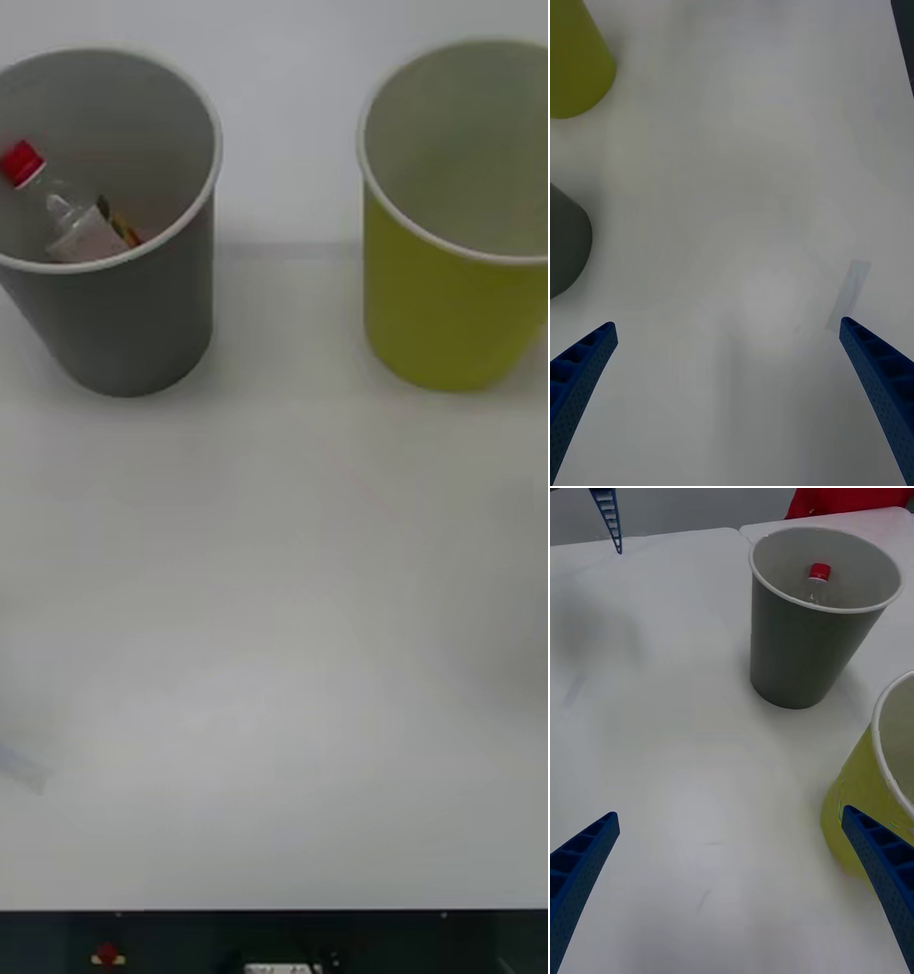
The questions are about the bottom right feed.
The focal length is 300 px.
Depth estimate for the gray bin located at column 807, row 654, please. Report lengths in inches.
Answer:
16.3
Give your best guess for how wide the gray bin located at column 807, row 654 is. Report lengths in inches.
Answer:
6.9
